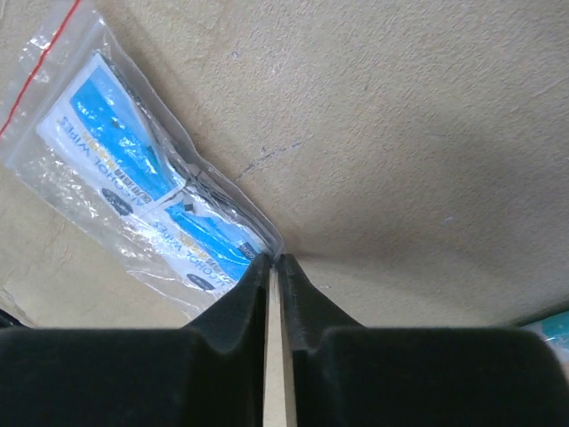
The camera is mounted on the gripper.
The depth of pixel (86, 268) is 8.7in.
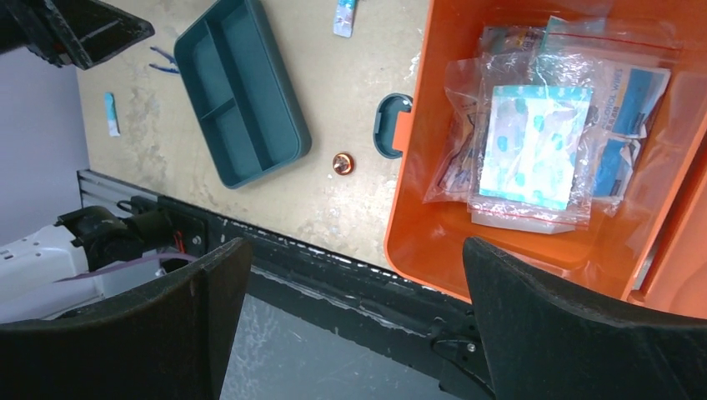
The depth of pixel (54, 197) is 28.3in.
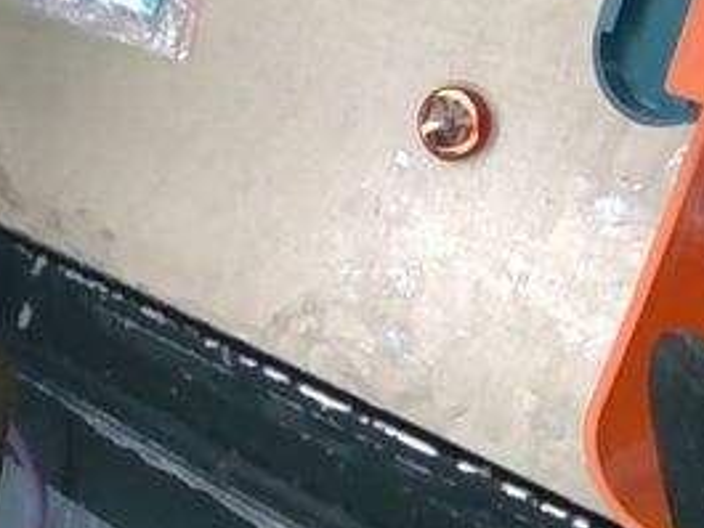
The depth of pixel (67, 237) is 21.2in.
